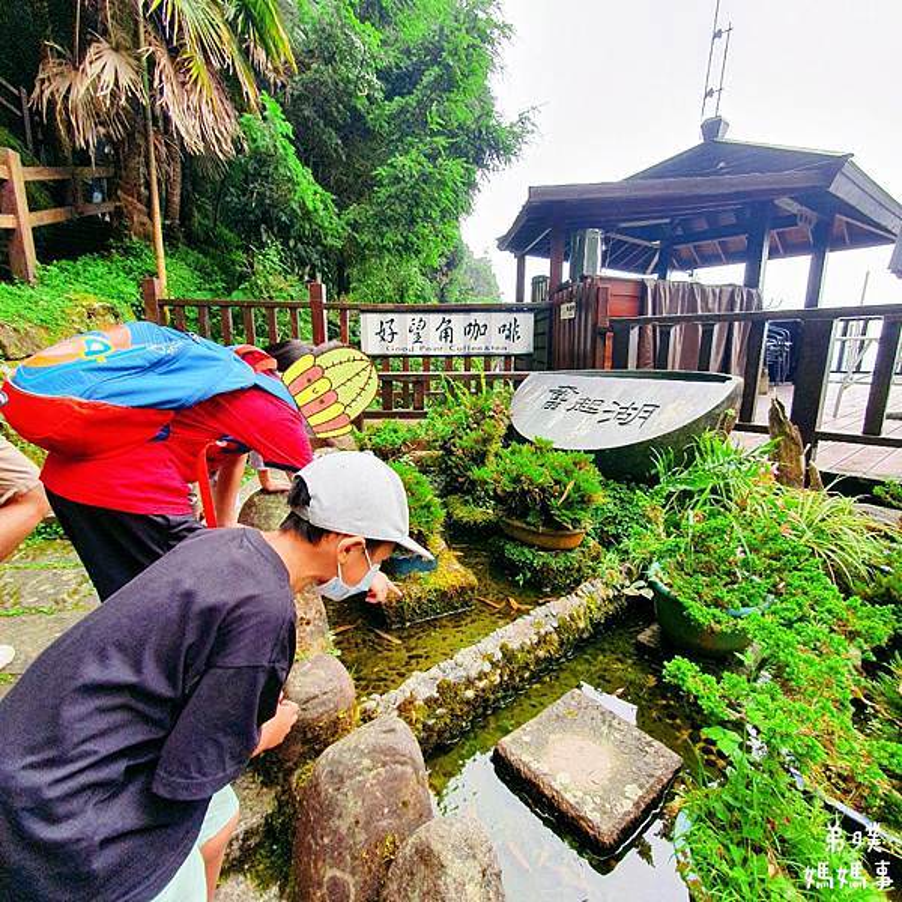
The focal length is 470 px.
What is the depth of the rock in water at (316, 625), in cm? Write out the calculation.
Edges: (311, 589), (311, 657)
Physical size ≈ 35.7 cm
Size in the image = 657 − 589 = 68 px
Distance from the camera = focal length × physical size ÷ size in the image = 470 × 35.7 ÷ 68 = 246.8 cm
